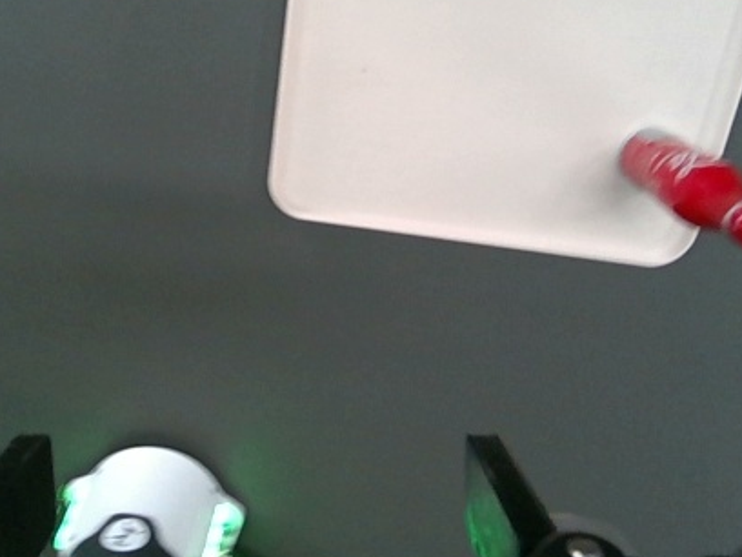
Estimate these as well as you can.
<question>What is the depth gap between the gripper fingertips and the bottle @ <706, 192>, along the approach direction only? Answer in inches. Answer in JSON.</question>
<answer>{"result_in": 12.5}</answer>
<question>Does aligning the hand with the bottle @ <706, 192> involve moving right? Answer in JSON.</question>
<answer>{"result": true}</answer>
